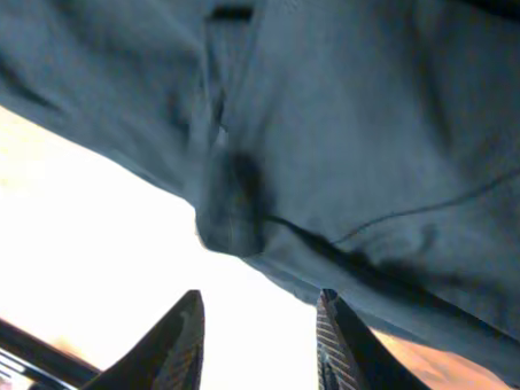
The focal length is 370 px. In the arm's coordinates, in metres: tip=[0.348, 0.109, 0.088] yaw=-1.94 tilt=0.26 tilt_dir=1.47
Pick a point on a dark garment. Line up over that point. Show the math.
Dark garment: pixel (381, 119)
Going straight down, the gripper lands at: (307, 179)
Gap right in the image ≈ 0.026 m
Gap up in the image ≈ 0.032 m
Image right, in the arm's axes = (cos(yaw), sin(yaw)) = (cos(-1.94), sin(-1.94)) = (-0.361, -0.933)
Image up, in the arm's axes = (-sin(yaw), cos(yaw)) = (0.933, -0.361)
Move = gap right * image right + gap up * image up = 0.026 * (-0.361, -0.933) + 0.032 * (0.933, -0.361) = (0.020, -0.036) m
New position = tip + move = (0.348, 0.109) + (0.020, -0.036) = (0.368, 0.073) m
Length of the move = sqrt(0.020^2 + (-0.036)^2) = 0.041 m
Already lined up (within 0.02 m)? 0.041 >= 0.02, so no
